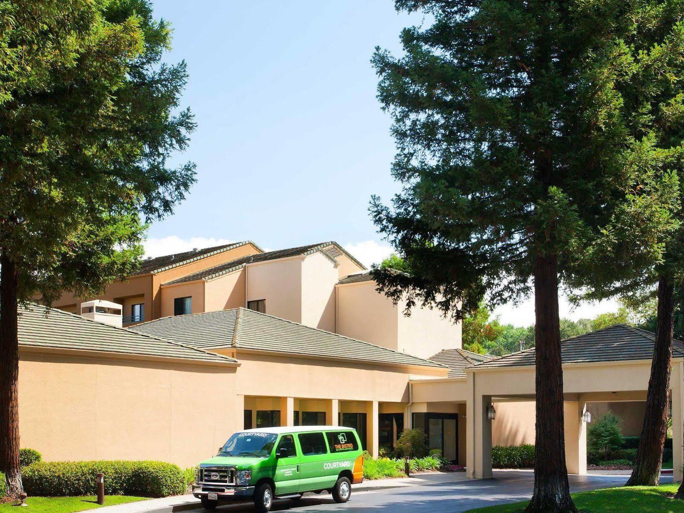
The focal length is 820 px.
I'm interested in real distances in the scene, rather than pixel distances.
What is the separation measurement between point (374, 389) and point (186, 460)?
1081 centimetres

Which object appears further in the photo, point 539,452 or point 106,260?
point 106,260

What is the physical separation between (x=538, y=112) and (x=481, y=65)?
253 centimetres

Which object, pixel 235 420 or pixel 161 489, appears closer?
pixel 161 489

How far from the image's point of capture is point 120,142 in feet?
51.9

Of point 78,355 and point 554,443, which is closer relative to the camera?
point 554,443

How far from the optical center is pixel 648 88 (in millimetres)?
16412

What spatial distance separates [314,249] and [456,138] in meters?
28.8

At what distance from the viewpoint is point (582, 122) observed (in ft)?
53.3

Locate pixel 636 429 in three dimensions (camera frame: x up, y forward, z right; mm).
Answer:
(-11626, 54355, 19720)

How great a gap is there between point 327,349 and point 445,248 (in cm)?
1625

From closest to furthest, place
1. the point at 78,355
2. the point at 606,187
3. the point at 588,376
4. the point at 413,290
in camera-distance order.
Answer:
1. the point at 606,187
2. the point at 413,290
3. the point at 78,355
4. the point at 588,376

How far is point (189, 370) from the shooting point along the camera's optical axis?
28171mm

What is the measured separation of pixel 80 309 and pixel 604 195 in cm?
2984

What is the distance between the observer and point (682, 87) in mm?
19117

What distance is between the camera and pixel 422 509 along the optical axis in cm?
2147

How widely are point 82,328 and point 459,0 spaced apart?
15.8 m

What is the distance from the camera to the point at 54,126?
43.2 ft

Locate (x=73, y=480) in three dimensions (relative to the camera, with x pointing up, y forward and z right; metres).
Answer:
(-5.90, 21.73, -7.08)

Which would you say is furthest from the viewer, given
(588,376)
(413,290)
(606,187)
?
(588,376)

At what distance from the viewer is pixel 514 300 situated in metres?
21.0

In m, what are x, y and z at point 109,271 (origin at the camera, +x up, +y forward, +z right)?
(-0.39, 21.44, -6.04)

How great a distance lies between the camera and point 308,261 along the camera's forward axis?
4575 cm
